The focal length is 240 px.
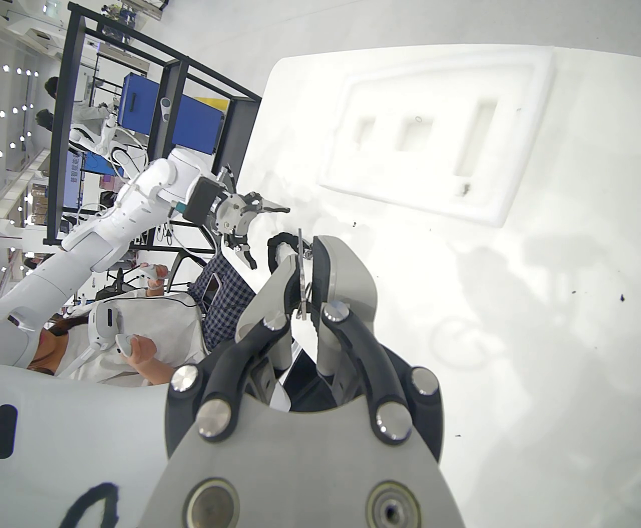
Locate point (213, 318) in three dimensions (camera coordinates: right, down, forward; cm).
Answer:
(-35.6, 23.0, 84.4)

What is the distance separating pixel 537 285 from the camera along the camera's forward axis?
0.866ft

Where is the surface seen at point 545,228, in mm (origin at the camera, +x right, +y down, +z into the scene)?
(271, -29, 261)

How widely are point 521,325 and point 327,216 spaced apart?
0.355 meters

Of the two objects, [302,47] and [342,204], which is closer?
[342,204]

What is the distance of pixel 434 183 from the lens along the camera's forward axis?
1.060ft

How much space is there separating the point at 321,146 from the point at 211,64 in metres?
2.907

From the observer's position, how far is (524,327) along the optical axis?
10.64 inches

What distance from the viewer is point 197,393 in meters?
0.066

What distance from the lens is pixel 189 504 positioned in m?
0.044

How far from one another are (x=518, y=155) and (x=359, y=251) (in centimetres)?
25.9

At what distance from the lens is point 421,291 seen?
35.9cm

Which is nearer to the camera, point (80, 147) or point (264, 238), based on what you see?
point (264, 238)

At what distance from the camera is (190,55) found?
9.902 feet

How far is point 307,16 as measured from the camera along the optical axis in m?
1.444

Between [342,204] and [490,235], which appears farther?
[342,204]

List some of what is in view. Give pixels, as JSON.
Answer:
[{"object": "thin metal key", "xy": [301, 271]}]

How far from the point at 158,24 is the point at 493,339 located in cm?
716.8
